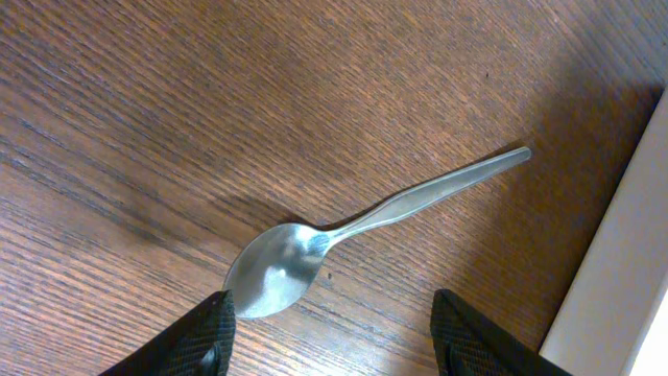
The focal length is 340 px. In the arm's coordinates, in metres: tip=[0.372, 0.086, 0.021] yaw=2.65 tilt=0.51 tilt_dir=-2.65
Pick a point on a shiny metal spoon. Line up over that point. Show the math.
Shiny metal spoon: pixel (275, 269)
Going straight down, the gripper lands at: (306, 275)
Offset right in the image ≈ -0.012 m
Offset up in the image ≈ 0.003 m
Image right, in the arm's axes = (cos(yaw), sin(yaw)) = (cos(2.65), sin(2.65)) = (-0.882, 0.472)
Image up, in the arm's axes = (-sin(yaw), cos(yaw)) = (-0.472, -0.882)
Move = offset right × image right + offset up × image up = -0.012 × (-0.882, 0.472) + 0.003 × (-0.472, -0.882) = (0.009, -0.008) m
Goal = tip + move = (0.372, 0.086) + (0.009, -0.008) = (0.381, 0.078) m
Distance to move = √(0.009² + (-0.008)²) = 0.012 m
Lined up to begin with (within 0.02 m)? 0.012 < 0.02, so yes
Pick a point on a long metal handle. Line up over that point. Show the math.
Long metal handle: pixel (413, 200)
Going straight down, the gripper lands at: (306, 275)
Offset right in the image ≈ 0.044 m
Offset up in the image ≈ 0.027 m
Image right, in the arm's axes = (cos(yaw), sin(yaw)) = (cos(2.65), sin(2.65)) = (-0.882, 0.472)
Image up, in the arm's axes = (-sin(yaw), cos(yaw)) = (-0.472, -0.882)
Move = offset right × image right + offset up × image up = 0.044 × (-0.882, 0.472) + 0.027 × (-0.472, -0.882) = (-0.052, -0.003) m
Goal = tip + move = (0.372, 0.086) + (-0.052, -0.003) = (0.320, 0.083) m
Distance to move = √((-0.052)² + (-0.003)²) = 0.052 m
Lined up to begin with (within 0.02 m)? 0.052 ≥ 0.02, so no
